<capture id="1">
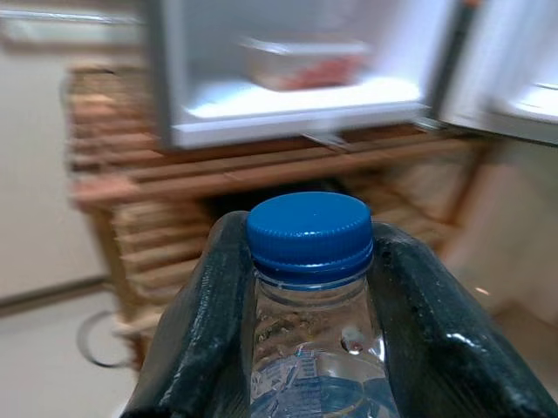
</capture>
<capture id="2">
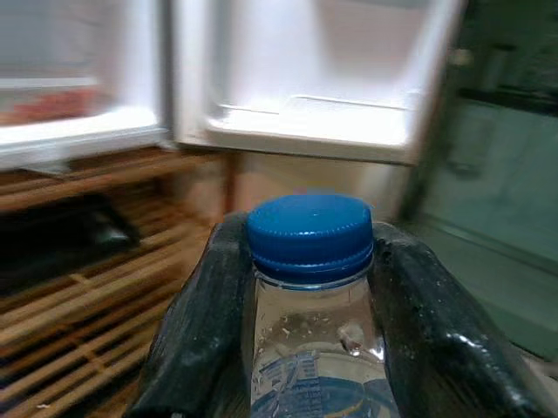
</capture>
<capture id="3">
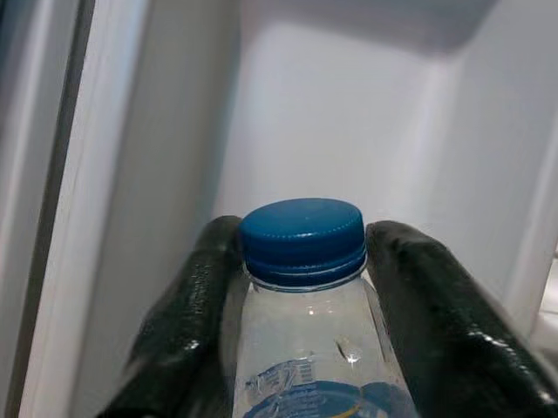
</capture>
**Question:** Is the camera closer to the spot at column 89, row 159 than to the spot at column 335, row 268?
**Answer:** no

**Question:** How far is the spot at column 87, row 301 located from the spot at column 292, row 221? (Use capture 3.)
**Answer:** 7.0 cm

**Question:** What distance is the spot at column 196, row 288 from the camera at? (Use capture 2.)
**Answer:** 6.3 cm

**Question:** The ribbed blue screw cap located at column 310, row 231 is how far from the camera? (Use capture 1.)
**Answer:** 7.0 cm

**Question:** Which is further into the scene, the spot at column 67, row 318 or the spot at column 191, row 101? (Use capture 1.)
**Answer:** the spot at column 67, row 318

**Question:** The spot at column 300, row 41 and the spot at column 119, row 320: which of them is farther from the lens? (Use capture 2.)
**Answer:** the spot at column 119, row 320

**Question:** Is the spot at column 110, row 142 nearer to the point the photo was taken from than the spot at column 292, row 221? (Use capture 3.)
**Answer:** no

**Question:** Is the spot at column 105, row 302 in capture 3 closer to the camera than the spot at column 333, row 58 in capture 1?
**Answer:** yes

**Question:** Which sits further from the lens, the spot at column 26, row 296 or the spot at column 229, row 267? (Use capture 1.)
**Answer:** the spot at column 26, row 296

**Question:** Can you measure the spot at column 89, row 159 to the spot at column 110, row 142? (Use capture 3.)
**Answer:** 0.8 cm

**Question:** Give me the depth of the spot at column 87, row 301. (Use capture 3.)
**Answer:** 10.6 cm

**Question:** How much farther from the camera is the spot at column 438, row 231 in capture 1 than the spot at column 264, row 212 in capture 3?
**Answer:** 57.2 cm

